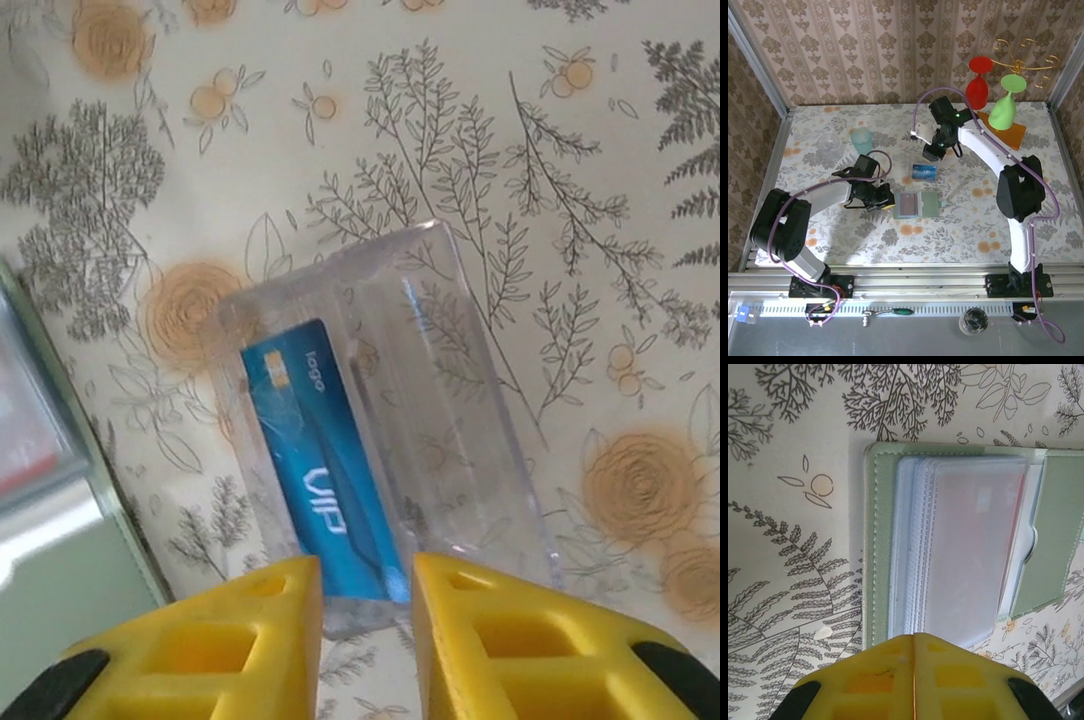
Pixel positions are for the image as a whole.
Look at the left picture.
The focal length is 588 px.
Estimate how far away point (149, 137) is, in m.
0.21
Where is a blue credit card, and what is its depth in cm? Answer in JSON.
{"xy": [318, 450], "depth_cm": 17.7}
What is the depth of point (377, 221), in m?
0.21
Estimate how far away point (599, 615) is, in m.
0.07
